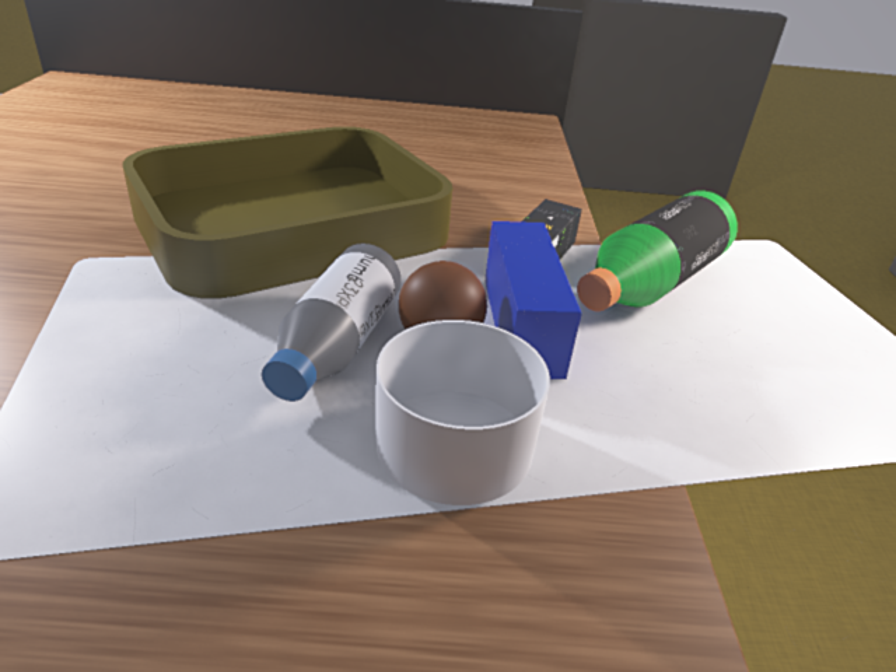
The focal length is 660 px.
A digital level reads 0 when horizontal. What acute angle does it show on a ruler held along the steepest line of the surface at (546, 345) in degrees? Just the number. 90
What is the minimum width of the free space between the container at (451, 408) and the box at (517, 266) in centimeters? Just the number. 2.7
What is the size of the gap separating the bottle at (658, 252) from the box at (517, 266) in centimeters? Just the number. 1.9
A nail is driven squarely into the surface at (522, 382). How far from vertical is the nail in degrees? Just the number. 89
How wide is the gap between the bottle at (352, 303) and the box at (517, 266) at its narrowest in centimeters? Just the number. 7.2
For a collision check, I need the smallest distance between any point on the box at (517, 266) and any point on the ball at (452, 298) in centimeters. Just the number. 1.2
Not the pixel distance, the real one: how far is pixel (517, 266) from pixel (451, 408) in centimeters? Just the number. 11.7
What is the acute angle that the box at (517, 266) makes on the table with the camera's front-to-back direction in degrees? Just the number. 7
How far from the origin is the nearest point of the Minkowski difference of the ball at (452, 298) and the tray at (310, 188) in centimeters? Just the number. 8.9
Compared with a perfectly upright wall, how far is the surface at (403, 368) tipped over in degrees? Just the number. 1
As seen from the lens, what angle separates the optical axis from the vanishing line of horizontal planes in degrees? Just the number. 35
